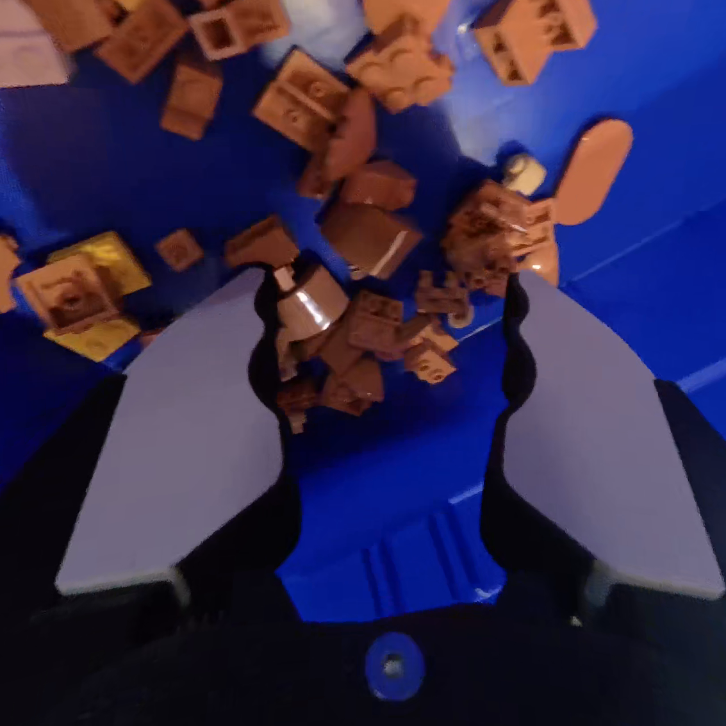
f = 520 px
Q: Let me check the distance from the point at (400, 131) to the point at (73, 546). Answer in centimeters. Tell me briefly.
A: Roughly 10.4 centimetres in a straight line.
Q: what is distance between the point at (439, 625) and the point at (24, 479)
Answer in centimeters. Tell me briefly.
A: Best guess: 5.9 centimetres.
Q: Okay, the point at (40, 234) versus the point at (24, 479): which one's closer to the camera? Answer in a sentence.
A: The nearer one is the point at (24, 479).
